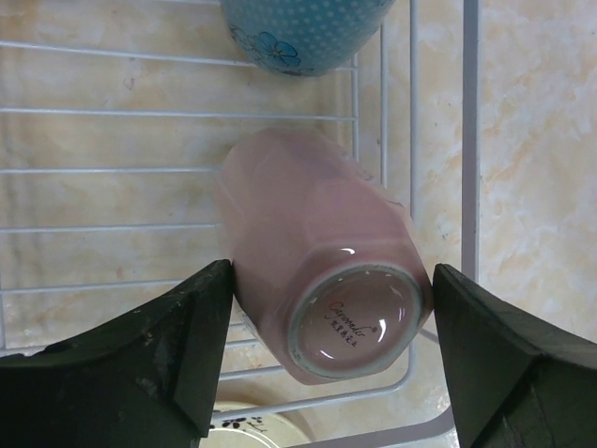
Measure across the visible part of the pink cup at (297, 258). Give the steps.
Physical size ≈ 6.3 cm
Endpoints: (236, 279), (409, 222)
Size in pixels = sqrt((409 - 236)^2 + (279 - 222)^2) = 182 px
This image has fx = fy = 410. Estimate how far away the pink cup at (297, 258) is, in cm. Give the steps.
Depth = focal length * physical size / size in pixels = 410 * 6.3 / 182 = 14.2 cm
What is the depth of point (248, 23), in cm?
18.5
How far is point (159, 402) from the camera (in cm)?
8.4
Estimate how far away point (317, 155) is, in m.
0.162
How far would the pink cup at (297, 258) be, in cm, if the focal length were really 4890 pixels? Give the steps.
Depth = focal length * physical size / size in pixels = 4890 * 6.3 / 182 = 169.3 cm
